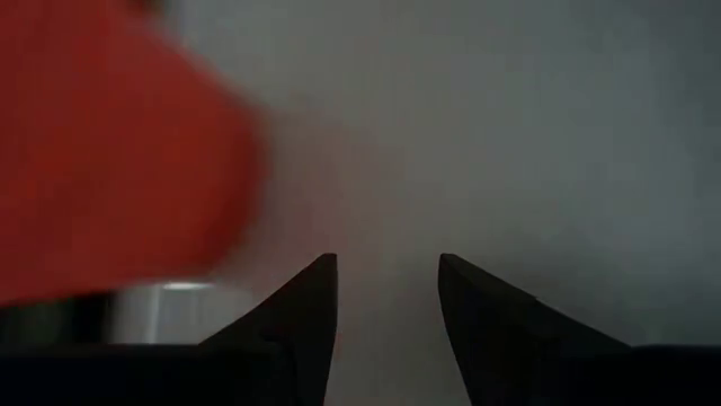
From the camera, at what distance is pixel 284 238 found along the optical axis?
16.4 cm

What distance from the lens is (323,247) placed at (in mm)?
154

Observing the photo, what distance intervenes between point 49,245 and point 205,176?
0.056m

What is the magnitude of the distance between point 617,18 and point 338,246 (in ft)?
0.416

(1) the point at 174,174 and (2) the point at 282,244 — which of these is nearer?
(1) the point at 174,174

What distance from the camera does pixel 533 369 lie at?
0.199ft

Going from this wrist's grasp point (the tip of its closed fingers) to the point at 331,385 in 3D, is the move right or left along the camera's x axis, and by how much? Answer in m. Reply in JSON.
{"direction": "left", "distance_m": 0.022}

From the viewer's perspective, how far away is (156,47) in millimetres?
122

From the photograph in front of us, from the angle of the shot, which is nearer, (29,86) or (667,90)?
(29,86)

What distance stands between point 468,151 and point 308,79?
0.087m

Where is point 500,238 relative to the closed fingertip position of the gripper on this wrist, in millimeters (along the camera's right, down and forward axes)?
(36, -8, 14)

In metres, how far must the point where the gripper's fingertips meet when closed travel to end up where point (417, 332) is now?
0.034

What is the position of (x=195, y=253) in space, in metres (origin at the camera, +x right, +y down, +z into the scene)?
(-0.073, 0.020, 0.157)

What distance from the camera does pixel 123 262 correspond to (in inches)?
5.23

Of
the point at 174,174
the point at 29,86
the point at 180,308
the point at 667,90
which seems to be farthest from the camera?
the point at 180,308

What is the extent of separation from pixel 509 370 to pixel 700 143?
9.2cm

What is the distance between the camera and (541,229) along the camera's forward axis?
0.388 feet

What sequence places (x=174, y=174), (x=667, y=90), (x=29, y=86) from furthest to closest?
(x=174, y=174) > (x=667, y=90) > (x=29, y=86)

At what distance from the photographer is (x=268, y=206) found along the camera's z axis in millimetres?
172

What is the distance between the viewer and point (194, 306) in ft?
0.595

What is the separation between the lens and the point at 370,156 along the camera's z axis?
0.152 meters

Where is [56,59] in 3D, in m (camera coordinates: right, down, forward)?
(-0.077, -0.037, 0.090)

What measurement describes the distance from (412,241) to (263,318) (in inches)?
3.19

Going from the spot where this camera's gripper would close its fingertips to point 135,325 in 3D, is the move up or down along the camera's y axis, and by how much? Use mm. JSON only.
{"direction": "down", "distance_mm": 46}

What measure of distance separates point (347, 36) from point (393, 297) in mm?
119

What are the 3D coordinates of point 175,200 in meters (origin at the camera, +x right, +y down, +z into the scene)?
(-0.070, -0.002, 0.136)

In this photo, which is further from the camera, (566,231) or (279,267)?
(279,267)
